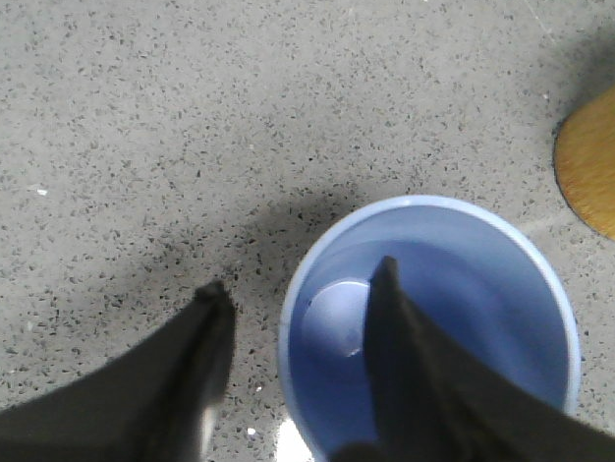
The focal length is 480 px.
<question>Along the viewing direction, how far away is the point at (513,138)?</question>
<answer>25.2 cm</answer>
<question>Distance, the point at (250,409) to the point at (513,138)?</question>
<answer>18.7 cm</answer>
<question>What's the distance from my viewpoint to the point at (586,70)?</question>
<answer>26.4 cm</answer>
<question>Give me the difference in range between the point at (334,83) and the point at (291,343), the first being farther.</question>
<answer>12.3 cm</answer>
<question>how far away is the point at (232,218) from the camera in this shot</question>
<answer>23.0 cm</answer>
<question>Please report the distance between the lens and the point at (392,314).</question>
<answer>11.0 cm</answer>
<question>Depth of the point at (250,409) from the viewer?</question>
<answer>21.6 cm</answer>
